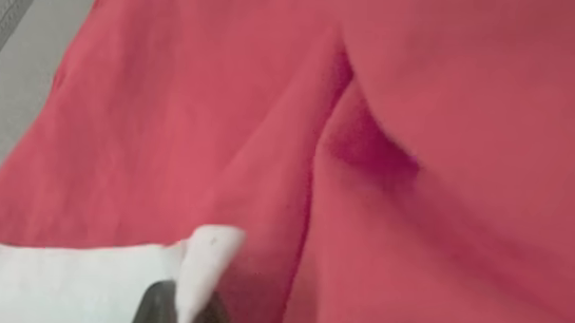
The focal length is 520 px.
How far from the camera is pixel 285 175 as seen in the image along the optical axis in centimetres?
10.9

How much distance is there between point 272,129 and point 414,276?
42 mm

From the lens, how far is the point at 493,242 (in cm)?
9.3

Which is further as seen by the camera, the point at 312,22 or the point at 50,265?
the point at 312,22

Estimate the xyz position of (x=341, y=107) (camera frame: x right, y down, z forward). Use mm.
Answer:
(10, -10, 109)

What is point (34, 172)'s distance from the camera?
0.15 metres

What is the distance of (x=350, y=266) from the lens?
0.307ft

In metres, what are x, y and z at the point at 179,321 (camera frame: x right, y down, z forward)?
(-0.018, 0.027, 0.085)

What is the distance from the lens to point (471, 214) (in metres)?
0.10

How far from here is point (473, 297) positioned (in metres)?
0.09

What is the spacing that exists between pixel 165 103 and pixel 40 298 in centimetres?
6.6

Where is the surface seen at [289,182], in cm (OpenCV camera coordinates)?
(0.0, 0.4, 10.8)

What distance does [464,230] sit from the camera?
0.10 meters

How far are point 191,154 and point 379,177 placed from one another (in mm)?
54

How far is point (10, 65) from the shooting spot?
0.27 meters

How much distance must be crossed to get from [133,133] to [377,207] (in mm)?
81

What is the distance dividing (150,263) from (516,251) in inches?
2.76

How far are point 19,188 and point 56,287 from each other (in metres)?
0.05

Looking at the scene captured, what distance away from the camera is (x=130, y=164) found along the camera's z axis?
0.15m
